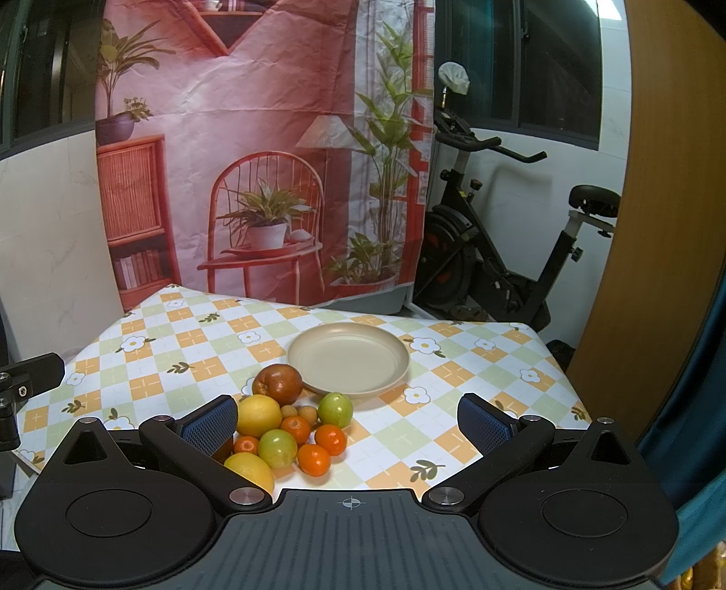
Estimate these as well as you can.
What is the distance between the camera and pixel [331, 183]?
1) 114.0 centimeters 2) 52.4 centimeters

1) 114.0 centimeters

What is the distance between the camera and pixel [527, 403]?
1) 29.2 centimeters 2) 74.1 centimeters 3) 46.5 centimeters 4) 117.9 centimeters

3) 46.5 centimeters

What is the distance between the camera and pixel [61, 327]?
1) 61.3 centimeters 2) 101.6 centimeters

2) 101.6 centimeters

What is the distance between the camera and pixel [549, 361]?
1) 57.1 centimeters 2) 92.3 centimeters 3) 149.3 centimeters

1) 57.1 centimeters

